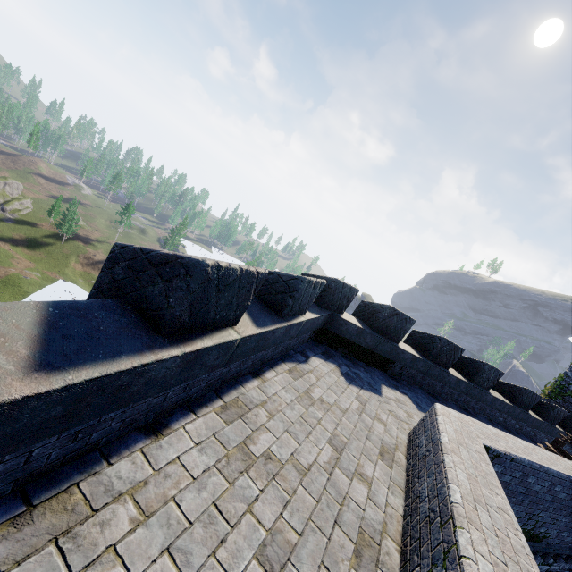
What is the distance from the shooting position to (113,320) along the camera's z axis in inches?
106

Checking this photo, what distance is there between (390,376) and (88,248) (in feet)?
247

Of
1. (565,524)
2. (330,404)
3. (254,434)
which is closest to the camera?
(254,434)

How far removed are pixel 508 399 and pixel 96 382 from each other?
17313mm

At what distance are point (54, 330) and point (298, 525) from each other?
3.12m

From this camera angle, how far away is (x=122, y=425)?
278 cm

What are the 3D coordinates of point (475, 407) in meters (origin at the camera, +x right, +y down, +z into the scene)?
(8.11, 5.21, 12.21)

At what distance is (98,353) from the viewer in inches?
88.9

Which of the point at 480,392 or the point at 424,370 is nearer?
the point at 424,370

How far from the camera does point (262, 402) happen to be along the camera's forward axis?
470 centimetres

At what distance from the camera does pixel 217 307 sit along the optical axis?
3.37 metres

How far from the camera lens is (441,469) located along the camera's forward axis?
4137 millimetres

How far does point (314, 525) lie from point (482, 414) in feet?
41.8

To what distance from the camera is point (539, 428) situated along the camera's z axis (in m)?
14.2

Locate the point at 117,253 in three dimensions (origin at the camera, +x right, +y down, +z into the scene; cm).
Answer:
(-187, -36, 318)

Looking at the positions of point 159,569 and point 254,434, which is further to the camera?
point 254,434

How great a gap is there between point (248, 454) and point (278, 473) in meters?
0.45

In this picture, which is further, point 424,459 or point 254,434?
point 424,459

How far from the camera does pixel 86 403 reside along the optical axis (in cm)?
214

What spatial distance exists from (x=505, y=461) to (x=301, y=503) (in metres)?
5.61

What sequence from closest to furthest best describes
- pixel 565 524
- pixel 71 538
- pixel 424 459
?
1. pixel 71 538
2. pixel 424 459
3. pixel 565 524

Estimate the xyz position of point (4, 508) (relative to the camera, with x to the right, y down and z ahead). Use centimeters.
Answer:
(-197, 156, 200)

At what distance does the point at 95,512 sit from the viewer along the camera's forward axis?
2.28 metres
